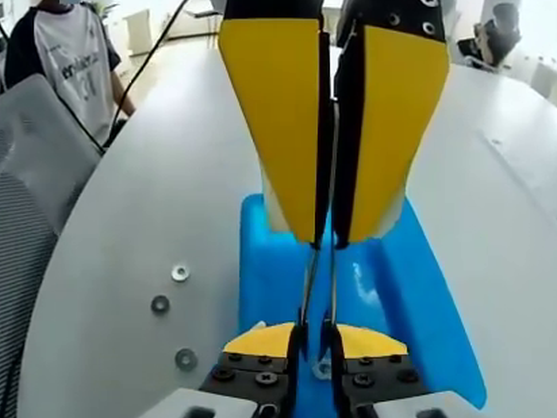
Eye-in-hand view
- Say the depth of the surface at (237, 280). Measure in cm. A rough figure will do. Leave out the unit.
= 21
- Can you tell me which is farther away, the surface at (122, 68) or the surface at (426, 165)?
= surface at (122, 68)
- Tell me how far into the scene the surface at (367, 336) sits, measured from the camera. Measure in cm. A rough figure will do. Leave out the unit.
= 9
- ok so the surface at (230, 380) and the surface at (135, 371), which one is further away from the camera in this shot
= surface at (135, 371)
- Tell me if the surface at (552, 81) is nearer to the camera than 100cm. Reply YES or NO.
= NO
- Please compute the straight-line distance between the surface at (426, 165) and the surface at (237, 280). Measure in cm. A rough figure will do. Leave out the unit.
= 26
